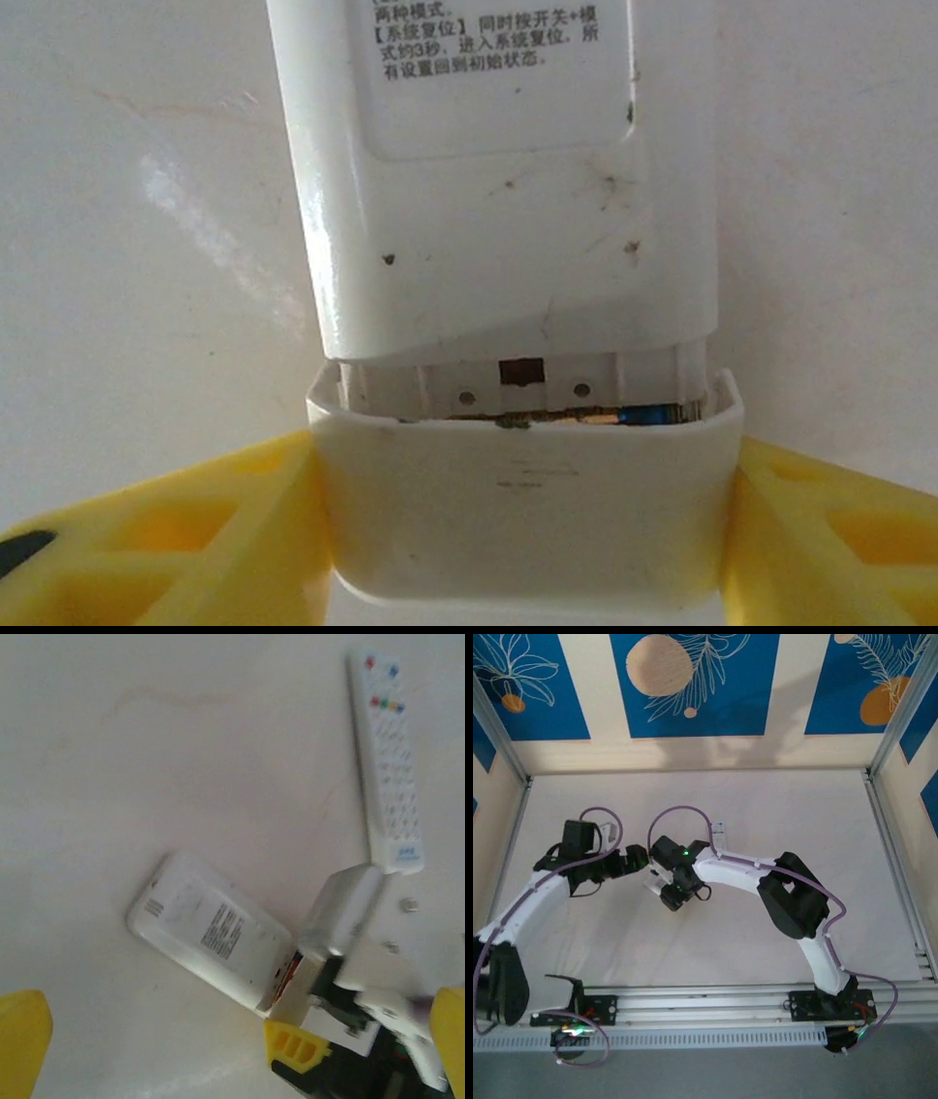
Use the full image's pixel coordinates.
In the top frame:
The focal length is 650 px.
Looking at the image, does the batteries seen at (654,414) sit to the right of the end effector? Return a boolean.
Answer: true
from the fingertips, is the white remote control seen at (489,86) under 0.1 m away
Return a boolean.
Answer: true
